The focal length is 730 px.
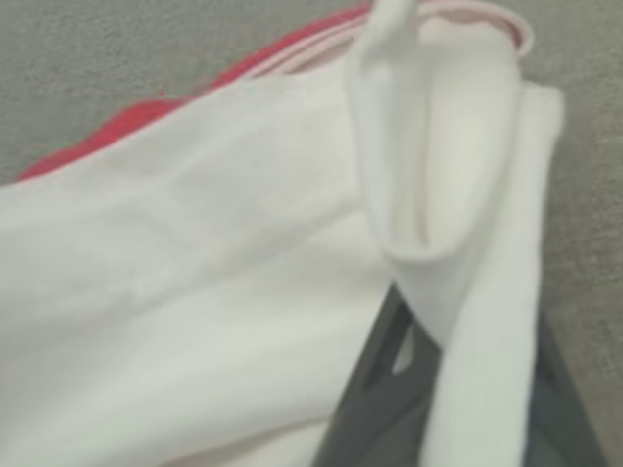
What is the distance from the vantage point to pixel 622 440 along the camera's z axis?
0.354 feet

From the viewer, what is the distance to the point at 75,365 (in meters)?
0.14

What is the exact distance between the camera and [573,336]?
12.2 centimetres

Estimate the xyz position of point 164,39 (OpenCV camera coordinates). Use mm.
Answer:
(-44, -59, 234)

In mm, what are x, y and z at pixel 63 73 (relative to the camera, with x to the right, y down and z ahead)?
(-74, -49, 238)

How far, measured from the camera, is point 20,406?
0.445 feet

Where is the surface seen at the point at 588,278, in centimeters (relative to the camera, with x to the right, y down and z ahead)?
(5.0, 0.8, 12.8)

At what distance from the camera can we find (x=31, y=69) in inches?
9.67

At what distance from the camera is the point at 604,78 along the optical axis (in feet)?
0.53

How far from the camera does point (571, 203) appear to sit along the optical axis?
0.460 ft

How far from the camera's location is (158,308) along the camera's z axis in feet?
0.44

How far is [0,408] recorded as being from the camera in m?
0.14
